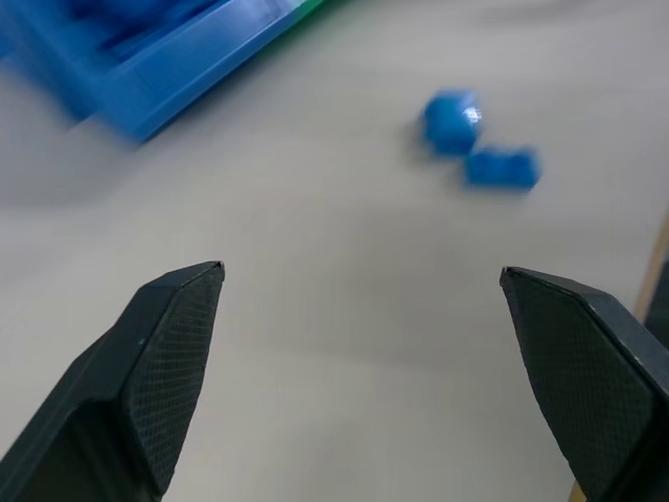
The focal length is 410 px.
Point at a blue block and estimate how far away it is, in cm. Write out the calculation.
Location: (491, 166)
Edges: (464, 167), (538, 169)
Apparent size = √((538 - 464)² + (169 - 167)²) = 74 px
Actual size ≈ 3.2 cm
Distance = focal length · actual size / apparent size = 410 · 3.2 / 74 = 17.7 cm
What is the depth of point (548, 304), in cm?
8.2
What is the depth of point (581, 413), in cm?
7.0
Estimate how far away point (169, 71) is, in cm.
19.5
